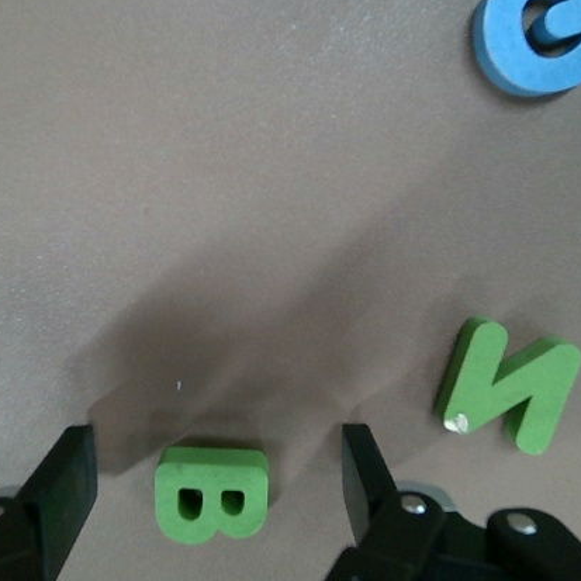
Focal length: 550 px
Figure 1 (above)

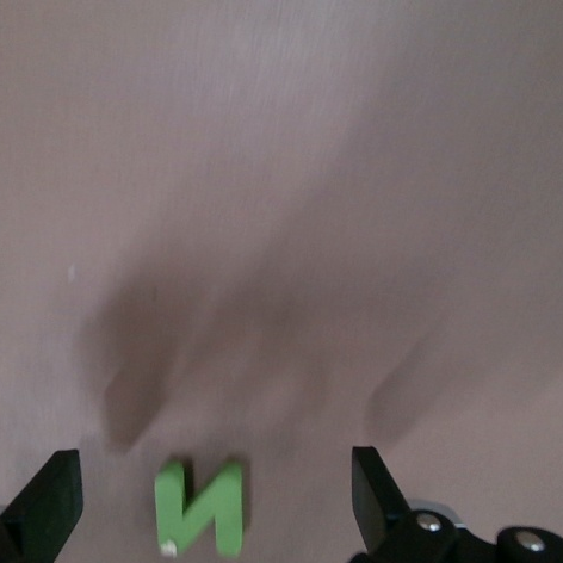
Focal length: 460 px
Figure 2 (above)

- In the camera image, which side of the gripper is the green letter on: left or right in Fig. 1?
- Right.
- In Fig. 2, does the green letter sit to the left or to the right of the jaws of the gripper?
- Left.
